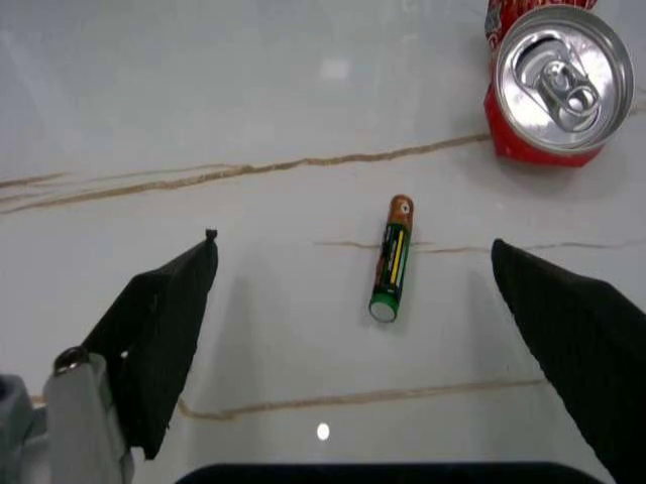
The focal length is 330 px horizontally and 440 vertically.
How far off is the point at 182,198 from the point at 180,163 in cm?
2.4

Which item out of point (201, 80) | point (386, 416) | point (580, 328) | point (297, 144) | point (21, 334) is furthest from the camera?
point (201, 80)

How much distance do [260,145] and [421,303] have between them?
0.112 m

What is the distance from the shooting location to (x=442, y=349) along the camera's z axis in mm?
114

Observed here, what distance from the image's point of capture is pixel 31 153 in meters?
0.201

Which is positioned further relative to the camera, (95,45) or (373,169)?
(95,45)

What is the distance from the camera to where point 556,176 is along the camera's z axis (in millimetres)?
154

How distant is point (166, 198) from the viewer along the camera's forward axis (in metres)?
0.169

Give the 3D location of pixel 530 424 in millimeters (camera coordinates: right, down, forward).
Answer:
(66, 42, 99)

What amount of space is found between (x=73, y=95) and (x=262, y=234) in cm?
19.4

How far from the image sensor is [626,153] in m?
0.158

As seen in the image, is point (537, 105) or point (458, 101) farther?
point (458, 101)

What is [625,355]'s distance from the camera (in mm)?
69

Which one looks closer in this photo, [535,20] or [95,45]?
[535,20]

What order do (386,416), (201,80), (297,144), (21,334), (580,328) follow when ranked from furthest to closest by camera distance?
(201,80) > (297,144) > (21,334) > (386,416) > (580,328)

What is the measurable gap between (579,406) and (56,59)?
0.377 metres

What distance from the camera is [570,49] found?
14.0 centimetres

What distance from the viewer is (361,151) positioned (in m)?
0.175

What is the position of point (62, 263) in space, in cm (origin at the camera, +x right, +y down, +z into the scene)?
(-11.9, 0.7, 15.1)

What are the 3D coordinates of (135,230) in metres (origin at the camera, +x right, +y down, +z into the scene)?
(-0.089, -0.005, 0.159)

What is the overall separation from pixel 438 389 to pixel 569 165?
0.329ft

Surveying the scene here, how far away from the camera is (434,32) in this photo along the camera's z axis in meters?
0.243

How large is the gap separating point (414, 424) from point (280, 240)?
3.10 inches
